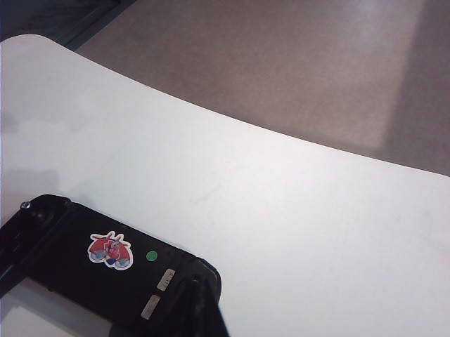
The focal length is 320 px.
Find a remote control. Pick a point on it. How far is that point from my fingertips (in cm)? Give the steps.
Where the fingertips would meet: at (199, 291), depth ≈ 9.6 cm
Remote control: at (99, 266), depth ≈ 29.3 cm
Ahead = object depth - fingertip depth = 29.3 - 9.6 = 19.7 cm
Right of the fingertips ≈ -10.9 cm
Down from the fingertips ≈ 5.3 cm
Straight-line distance = sqrt(ahead^2 + right^2 + down^2) = sqrt(19.7^2 + (-10.9)^2 + 5.3^2) = 23.1 cm
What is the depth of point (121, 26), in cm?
185.6
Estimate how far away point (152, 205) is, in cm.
35.9
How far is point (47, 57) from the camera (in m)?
0.491
